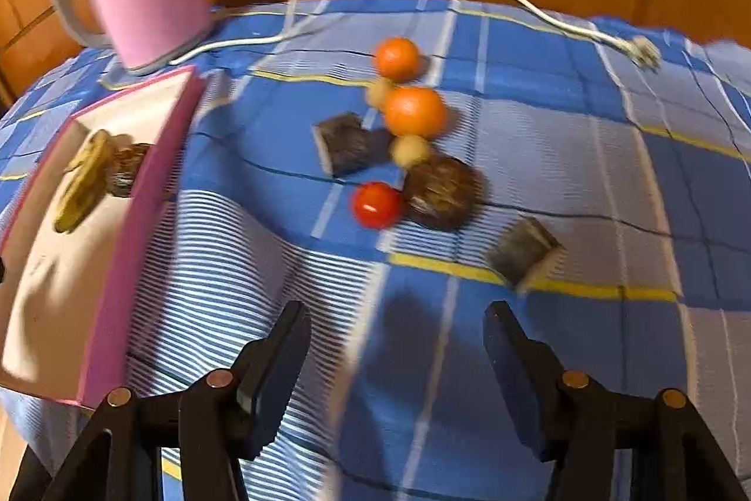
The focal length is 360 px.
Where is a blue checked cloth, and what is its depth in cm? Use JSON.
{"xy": [578, 148], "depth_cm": 23.1}
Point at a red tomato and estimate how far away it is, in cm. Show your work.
Position in the image: (376, 201)
Opposite edges: (351, 205), (402, 205)
Span in pixels = 402 - 351 = 51 px
Physical span: about 2.7 cm
Distance from the camera = focal length * physical span / span in pixels = 360 * 2.7 / 51 = 19.1 cm
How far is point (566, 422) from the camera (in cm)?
6.3
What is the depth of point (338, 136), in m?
0.205
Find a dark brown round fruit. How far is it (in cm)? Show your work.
Position in the image: (438, 185)
Opposite edges: (403, 188), (475, 197)
Span in pixels = sqrt((475 - 403)^2 + (197 - 188)^2) = 73 px
Physical span: about 3.9 cm
Distance from the camera = focal length * physical span / span in pixels = 360 * 3.9 / 73 = 19.2 cm
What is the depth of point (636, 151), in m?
0.227
